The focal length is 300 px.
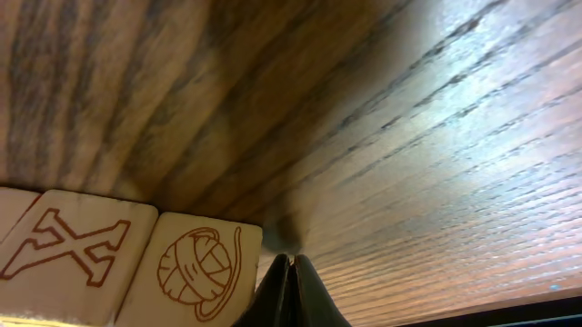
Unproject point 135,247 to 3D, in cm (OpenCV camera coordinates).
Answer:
(-3.9, 2.2, 7.5)

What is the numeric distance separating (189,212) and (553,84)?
86mm

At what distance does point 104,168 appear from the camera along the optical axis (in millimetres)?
73

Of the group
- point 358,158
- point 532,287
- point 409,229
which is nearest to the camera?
point 358,158

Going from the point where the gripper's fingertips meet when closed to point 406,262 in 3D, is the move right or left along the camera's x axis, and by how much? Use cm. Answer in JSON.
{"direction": "right", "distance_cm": 4.1}

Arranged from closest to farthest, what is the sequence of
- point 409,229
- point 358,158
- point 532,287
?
point 358,158 < point 409,229 < point 532,287

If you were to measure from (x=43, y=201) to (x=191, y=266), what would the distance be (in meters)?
0.043

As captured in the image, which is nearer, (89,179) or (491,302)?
(89,179)

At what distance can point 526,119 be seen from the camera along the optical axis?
2.17 inches

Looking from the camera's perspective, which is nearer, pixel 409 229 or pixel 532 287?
pixel 409 229

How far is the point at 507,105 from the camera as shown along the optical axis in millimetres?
53

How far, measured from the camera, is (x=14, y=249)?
70 millimetres

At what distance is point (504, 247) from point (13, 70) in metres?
0.130

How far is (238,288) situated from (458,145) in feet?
0.202

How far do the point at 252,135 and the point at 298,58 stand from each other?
20 mm

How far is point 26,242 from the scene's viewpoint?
71mm

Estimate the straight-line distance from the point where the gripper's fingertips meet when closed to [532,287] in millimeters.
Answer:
96

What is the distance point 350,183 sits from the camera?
71 mm

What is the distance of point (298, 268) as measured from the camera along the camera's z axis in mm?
81

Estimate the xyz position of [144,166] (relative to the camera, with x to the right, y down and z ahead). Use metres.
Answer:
(-0.035, 0.001, 0.071)

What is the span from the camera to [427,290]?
119 mm

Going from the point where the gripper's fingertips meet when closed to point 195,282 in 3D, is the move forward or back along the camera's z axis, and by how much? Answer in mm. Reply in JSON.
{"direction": "back", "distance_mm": 21}

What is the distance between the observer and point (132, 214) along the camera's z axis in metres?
0.079

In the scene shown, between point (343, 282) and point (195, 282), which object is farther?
point (343, 282)

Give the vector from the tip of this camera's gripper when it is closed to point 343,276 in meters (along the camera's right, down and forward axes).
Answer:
(0.021, 0.009, 0.018)

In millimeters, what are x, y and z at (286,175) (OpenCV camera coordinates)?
(0, 3, 71)
